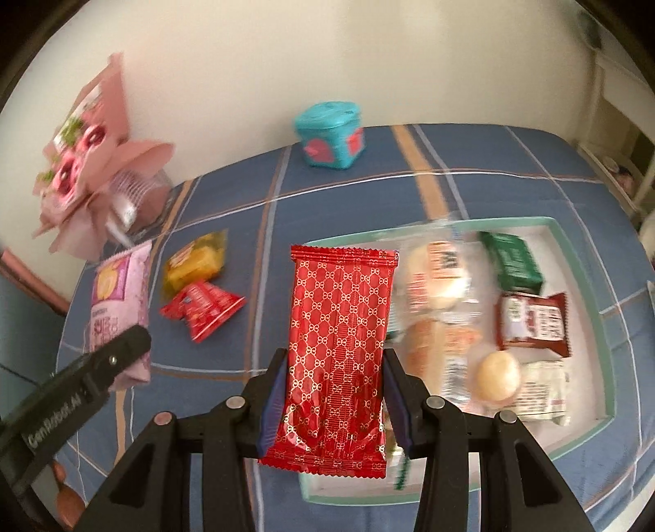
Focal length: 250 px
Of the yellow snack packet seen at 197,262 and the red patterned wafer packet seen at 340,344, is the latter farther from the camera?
no
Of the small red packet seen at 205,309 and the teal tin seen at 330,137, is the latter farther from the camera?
yes
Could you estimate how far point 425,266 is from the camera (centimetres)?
18.7
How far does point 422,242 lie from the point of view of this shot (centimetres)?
19.3
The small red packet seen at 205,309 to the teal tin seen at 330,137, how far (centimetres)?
26.1
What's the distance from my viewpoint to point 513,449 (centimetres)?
4.7
